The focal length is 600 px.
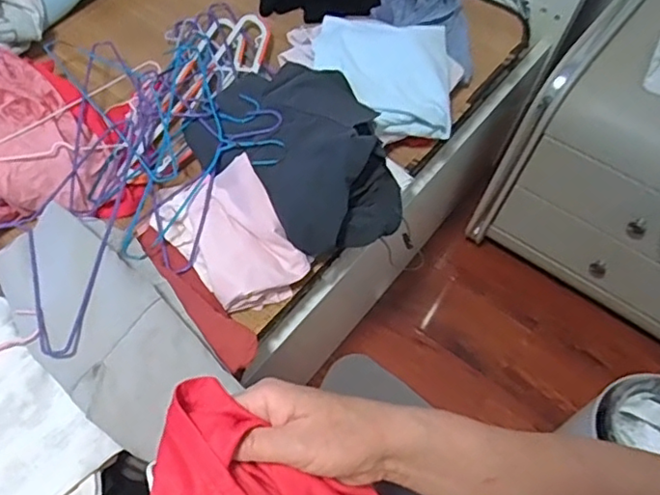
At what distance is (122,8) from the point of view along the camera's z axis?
1.130m

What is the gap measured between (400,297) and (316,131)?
546 mm

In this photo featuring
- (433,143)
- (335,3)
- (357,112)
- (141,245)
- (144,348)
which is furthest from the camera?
(335,3)

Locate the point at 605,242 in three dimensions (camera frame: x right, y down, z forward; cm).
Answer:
(47.3, -0.6, 115.8)

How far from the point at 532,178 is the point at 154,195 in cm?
68.9

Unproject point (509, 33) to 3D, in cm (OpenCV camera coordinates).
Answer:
(31.7, -38.9, 119.0)

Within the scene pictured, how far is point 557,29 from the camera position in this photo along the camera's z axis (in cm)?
127.9

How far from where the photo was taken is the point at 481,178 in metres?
1.482

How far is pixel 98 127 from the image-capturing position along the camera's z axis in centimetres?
88.7

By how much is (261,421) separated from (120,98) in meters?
0.799

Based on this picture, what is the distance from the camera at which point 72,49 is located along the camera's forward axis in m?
1.036

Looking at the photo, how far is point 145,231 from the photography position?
802 mm

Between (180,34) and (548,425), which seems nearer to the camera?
(180,34)

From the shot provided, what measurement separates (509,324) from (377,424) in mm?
1013

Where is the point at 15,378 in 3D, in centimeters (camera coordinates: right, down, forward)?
(-35.5, 14.8, 62.9)

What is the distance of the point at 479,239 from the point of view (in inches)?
54.52

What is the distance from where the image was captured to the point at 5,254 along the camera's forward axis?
27.58 inches

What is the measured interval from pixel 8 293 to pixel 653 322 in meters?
1.134

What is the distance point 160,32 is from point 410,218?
0.642 meters

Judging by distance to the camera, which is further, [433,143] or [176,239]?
[433,143]

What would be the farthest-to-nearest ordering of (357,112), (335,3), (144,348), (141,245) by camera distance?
1. (335,3)
2. (357,112)
3. (141,245)
4. (144,348)

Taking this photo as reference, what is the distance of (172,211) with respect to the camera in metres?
0.819
